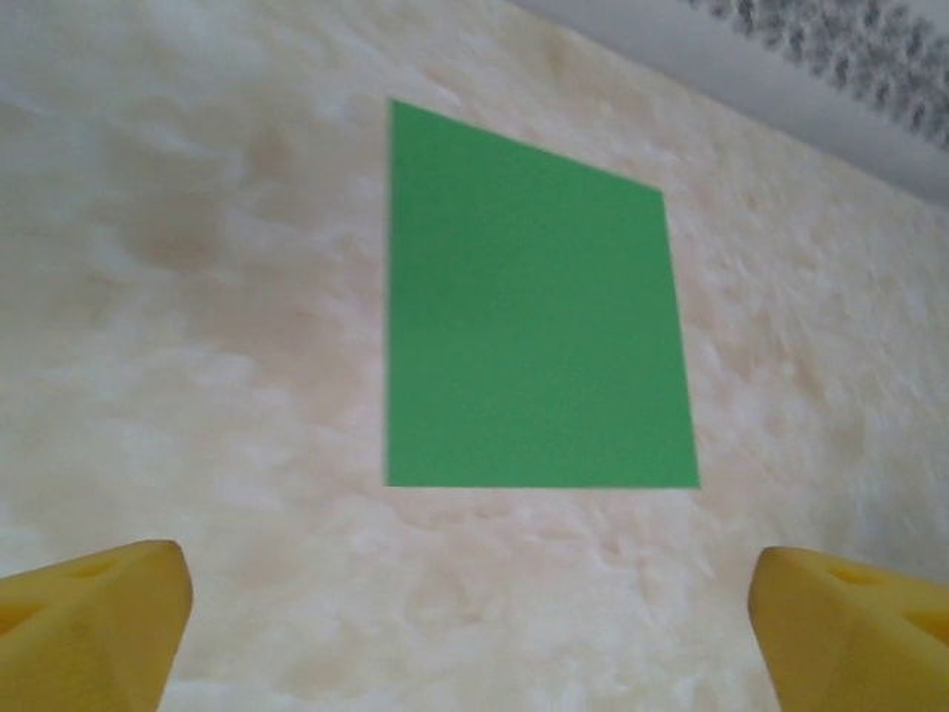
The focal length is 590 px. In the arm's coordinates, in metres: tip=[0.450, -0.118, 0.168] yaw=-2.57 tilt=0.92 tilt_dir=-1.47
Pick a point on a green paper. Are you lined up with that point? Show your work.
Green paper: at (539, 364)
Spot straight below the gripper: (261, 566)
Offset right in the image ≈ 0.127 m
Offset up in the image ≈ 0.099 m
Image right, in the arm's axes = (cos(yaw), sin(yaw)) = (cos(-2.57), sin(-2.57)) = (-0.841, -0.541)
Image up, in the arm's axes = (-sin(yaw), cos(yaw)) = (0.541, -0.841)
Move = offset right · image right + offset up · image up = 0.127 · (-0.841, -0.541) + 0.099 · (0.541, -0.841) = (-0.053, -0.152) m
New position = tip + move = (0.450, -0.118) + (-0.053, -0.152) = (0.397, -0.270) m
Length of the move = √((-0.053)² + (-0.152)²) = 0.161 m
Lined up (within 0.02 m)? 0.161 ≥ 0.02, so no
